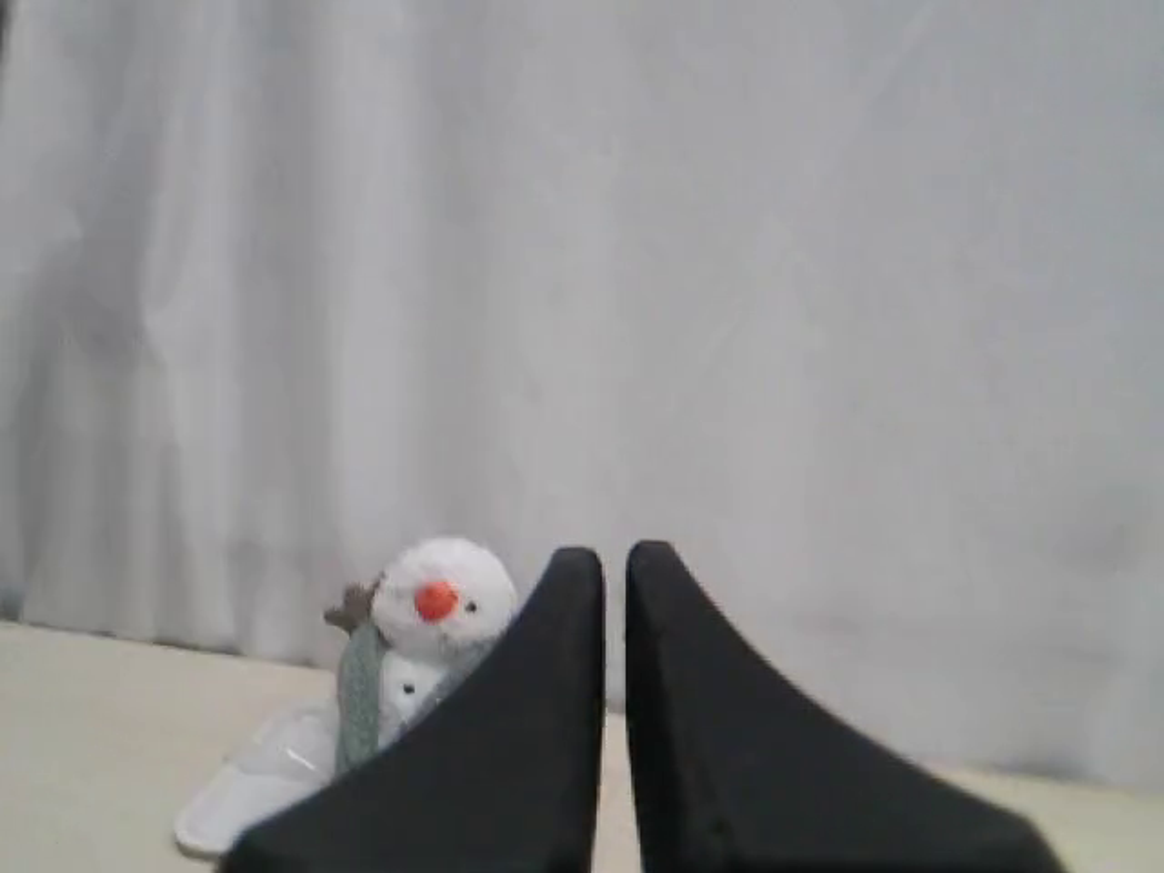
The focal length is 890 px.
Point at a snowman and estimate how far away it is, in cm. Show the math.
Pixel: (442, 601)
Edges: (337, 693), (499, 561)
Size in pixels = √((499 - 337)² + (693 - 561)²) = 209 px
Real size ≈ 15.2 cm
Distance = focal length × real size / size in pixels = 890 × 15.2 / 209 = 64.7 cm
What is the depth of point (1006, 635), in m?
0.751
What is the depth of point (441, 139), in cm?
78.6
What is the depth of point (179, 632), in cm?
91.9
